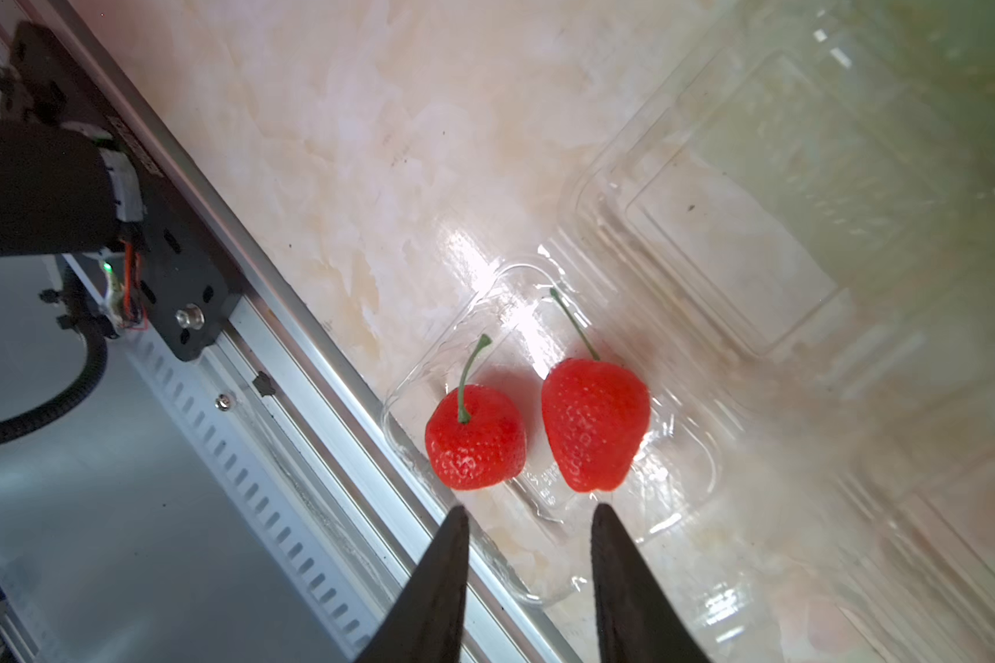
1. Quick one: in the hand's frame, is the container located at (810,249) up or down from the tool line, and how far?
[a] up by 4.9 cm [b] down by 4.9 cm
[a] up by 4.9 cm
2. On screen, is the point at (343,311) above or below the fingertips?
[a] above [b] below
[a] above
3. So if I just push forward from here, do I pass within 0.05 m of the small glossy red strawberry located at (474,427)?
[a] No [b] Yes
[b] Yes
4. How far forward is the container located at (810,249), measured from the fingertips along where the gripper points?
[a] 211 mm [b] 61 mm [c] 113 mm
[b] 61 mm
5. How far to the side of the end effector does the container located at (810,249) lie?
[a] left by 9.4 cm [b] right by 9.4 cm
[b] right by 9.4 cm
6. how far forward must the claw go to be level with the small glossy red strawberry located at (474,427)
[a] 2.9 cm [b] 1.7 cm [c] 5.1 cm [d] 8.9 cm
[c] 5.1 cm
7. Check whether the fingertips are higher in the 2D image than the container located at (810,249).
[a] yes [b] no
[b] no
